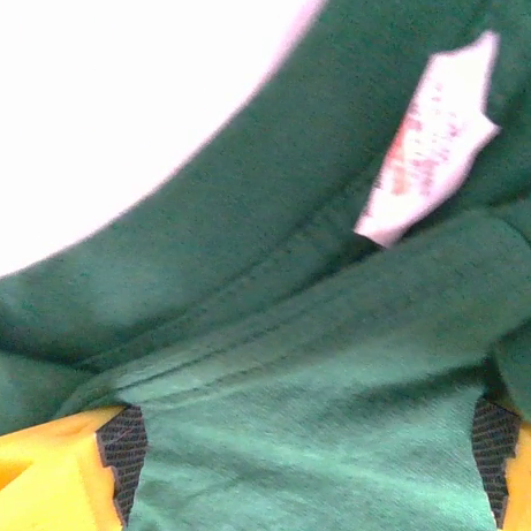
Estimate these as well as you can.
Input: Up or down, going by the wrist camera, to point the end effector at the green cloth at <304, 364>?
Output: up
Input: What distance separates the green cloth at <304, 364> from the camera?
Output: 83 mm
